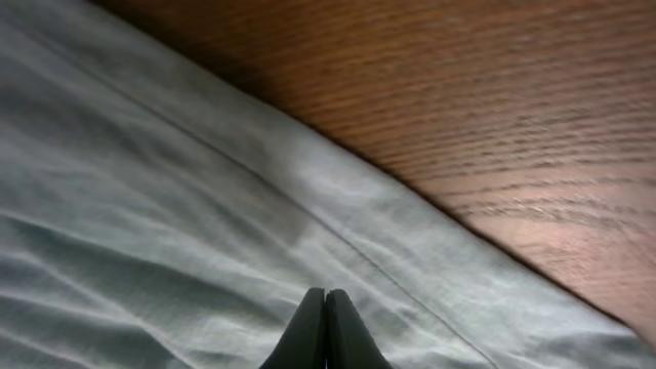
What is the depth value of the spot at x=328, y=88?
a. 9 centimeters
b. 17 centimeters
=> a.
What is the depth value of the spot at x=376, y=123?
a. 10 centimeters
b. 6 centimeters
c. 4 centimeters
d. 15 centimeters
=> a.
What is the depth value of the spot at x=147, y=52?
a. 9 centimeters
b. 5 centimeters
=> a.
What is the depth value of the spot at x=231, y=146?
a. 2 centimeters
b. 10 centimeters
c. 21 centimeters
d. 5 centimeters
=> b.
